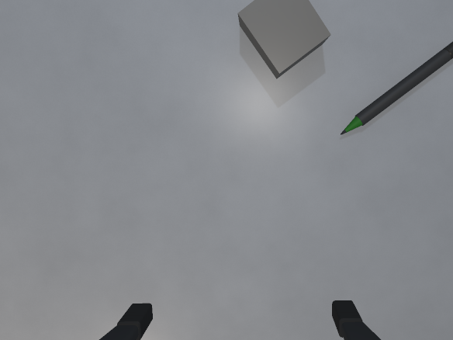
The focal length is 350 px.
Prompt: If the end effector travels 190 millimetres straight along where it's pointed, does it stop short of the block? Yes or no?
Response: No.

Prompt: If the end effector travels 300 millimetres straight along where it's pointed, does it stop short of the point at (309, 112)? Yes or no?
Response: No.

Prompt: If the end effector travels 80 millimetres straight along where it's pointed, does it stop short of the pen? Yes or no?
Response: Yes.

